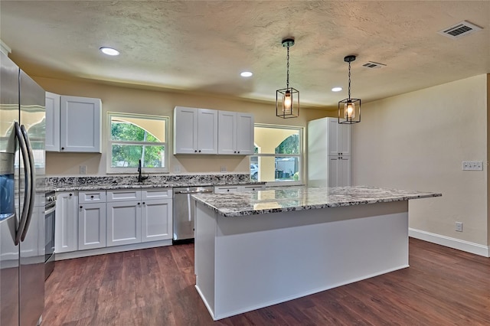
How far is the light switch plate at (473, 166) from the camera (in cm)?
351.6
